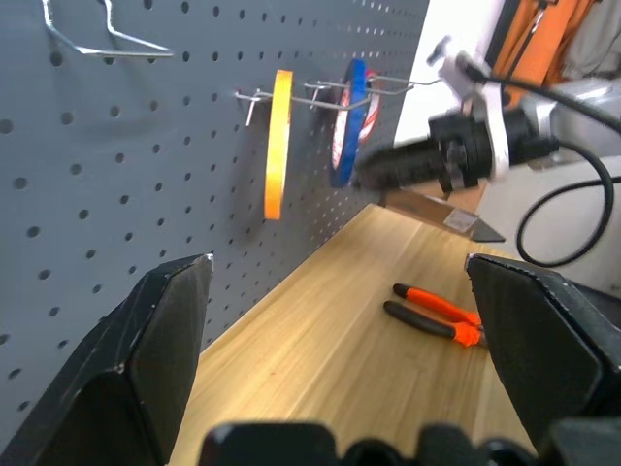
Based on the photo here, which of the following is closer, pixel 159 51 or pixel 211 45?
pixel 159 51

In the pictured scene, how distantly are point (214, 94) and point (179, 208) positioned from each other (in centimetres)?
7.7

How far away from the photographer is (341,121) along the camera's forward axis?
1.146ft

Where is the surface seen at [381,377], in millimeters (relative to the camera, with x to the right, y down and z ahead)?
(66, 132, 354)

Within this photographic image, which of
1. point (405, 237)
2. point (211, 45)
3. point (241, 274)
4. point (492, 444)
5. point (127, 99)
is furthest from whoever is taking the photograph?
point (405, 237)

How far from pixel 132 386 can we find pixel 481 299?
3.32 inches

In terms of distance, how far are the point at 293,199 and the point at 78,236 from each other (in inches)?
8.91

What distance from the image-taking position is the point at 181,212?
254 mm

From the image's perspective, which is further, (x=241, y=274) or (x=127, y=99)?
(x=241, y=274)

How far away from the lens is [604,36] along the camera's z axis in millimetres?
1152

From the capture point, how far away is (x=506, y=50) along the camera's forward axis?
3.959 ft

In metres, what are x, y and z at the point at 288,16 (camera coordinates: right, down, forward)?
(-0.016, -0.158, 0.274)

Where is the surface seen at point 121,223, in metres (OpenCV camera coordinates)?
(-0.107, -0.006, 0.215)

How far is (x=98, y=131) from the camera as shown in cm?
18.2

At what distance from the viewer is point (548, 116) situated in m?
0.30

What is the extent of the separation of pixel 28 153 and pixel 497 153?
295mm

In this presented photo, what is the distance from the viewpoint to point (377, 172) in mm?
342

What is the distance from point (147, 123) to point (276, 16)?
0.12m

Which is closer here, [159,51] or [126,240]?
[159,51]

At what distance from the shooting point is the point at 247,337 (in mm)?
369

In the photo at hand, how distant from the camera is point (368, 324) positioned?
41.0 centimetres

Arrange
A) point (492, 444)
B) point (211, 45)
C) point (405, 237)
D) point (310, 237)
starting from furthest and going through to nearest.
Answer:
point (405, 237) → point (310, 237) → point (211, 45) → point (492, 444)

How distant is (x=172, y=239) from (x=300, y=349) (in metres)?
0.17
